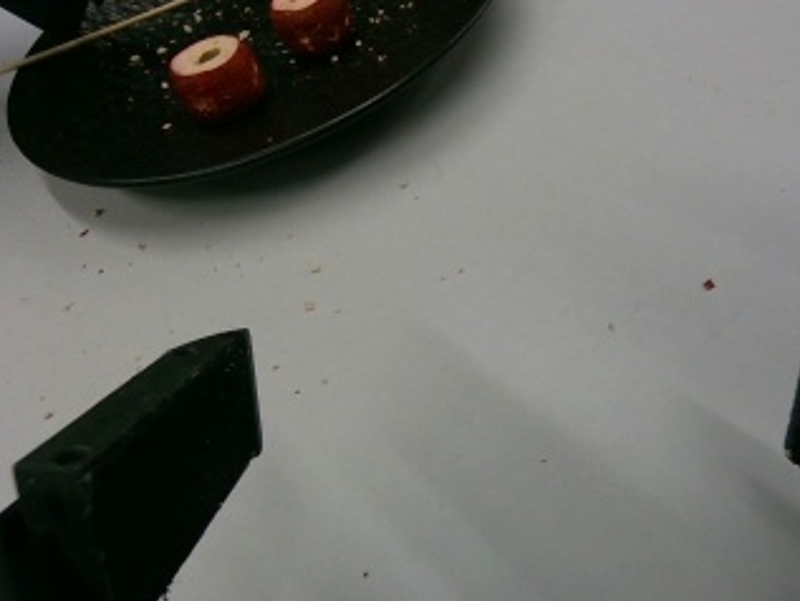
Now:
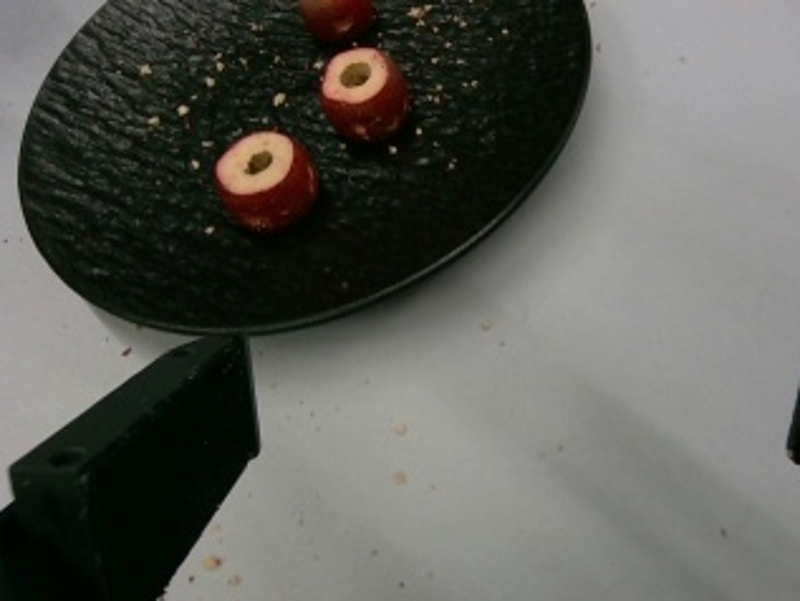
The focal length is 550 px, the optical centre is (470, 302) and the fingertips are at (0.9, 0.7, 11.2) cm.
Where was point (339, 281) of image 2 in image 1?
[266, 139]
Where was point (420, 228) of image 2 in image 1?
[346, 101]
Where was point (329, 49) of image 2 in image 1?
out of view
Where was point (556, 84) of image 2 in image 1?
out of view
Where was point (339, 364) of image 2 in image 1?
[269, 226]
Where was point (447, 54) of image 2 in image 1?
out of view
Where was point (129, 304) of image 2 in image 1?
[83, 166]
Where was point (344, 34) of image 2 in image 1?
out of view
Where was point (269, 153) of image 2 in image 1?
[218, 49]
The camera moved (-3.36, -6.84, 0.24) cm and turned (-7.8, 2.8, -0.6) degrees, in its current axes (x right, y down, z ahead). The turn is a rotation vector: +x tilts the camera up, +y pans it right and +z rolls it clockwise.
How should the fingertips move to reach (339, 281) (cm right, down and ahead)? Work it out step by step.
Match in image 1: (266, 139)
Lens distortion: small
With the camera's turn undone = (266, 139) rotated by (7.8, -2.8, 0.6) degrees = (225, 47)
Shift in y = 47 - 281 = -234 px
Pixels from centre = 47 - 302 = -255 px
Depth = (focal length · move down - pixels from centre · move ahead) / shift = (550 · (-6.84) - (-255) · 0.24) / (-234) = (-3762 - (-61.2)) / (-234) = -3700.8 / (-234) = 15.8 cm
Right of the camera = (x - centre x) · depth / focal length = (339 - 470) · 15.8 / 550 = -3.8 cm
Down from the camera = (y - centre y) · depth / focal length = (281 - 302) · 15.8 / 550 = -0.6 cm
From the fingertips = (right, down, depth) - fingertips = (-3.8, -0.6, 15.8) - (0.9, 0.7, 11.2) = (-4.7, -1.3, 4.6) cm
Would closing now pinch that exact spot? no
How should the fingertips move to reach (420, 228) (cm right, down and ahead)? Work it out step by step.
Match in image 1: (346, 101)
Lens distortion: small
With the camera's turn undone = (346, 101) rotated by (7.8, -2.8, 0.6) degrees = (311, 6)
Shift in y = 6 - 228 = -222 px
Pixels from centre = 6 - 302 = -296 px
Depth = (focal length · move down - pixels from centre · move ahead) / shift = (550 · (-6.84) - (-296) · 0.24) / (-222) = (-3762 - (-71.04)) / (-222) = -3690.96 / (-222) = 16.6 cm
Right of the camera = (x - centre x) · depth / focal length = (420 - 470) · 16.6 / 550 = -1.5 cm
Down from the camera = (y - centre y) · depth / focal length = (228 - 302) · 16.6 / 550 = -2.2 cm
From the fingertips = (right, down, depth) - fingertips = (-1.5, -2.2, 16.6) - (0.9, 0.7, 11.2) = (-2.4, -2.9, 5.4) cm
Would closing now pinch that exact spot? no
